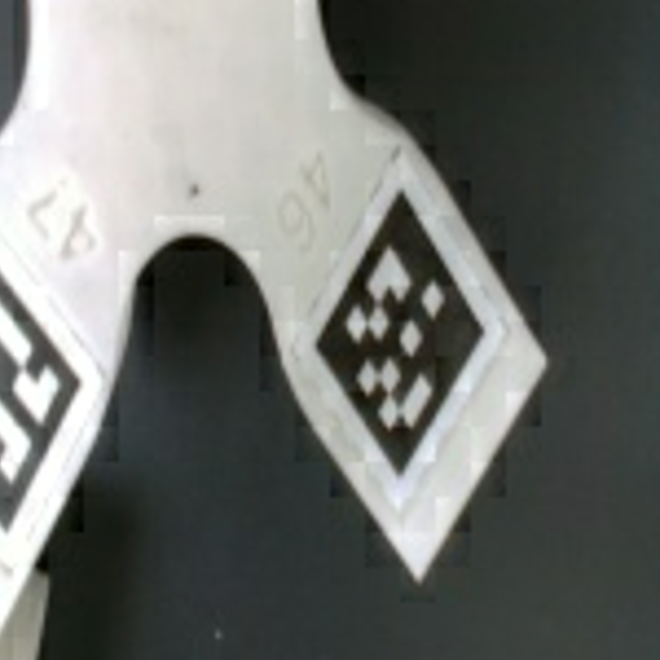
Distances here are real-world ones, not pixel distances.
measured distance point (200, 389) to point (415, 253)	6 cm
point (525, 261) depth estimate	15 cm
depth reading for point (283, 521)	16 cm
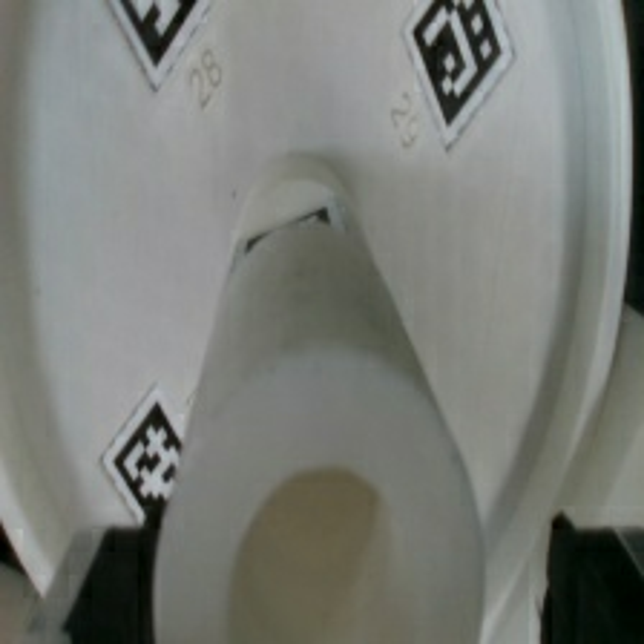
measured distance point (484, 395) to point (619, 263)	5 cm
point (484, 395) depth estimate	16 cm
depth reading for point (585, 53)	14 cm
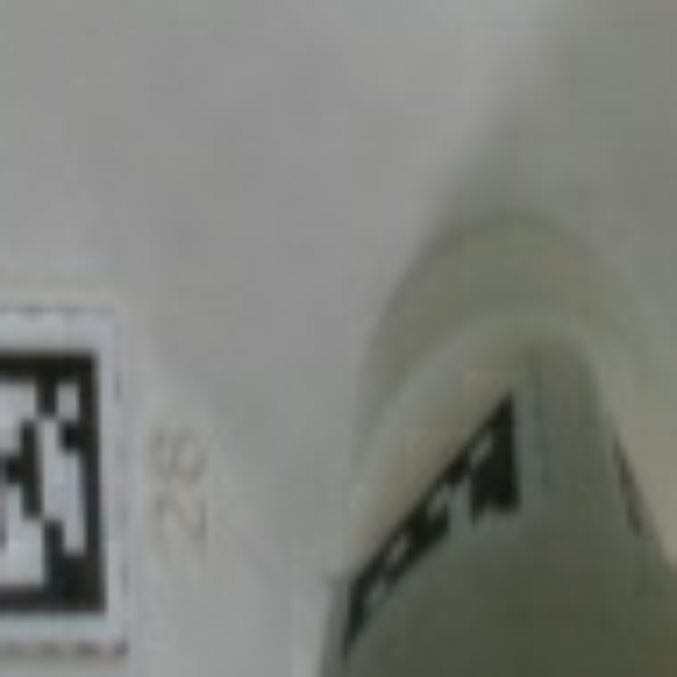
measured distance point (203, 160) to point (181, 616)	3 cm
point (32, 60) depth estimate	14 cm
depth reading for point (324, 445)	15 cm
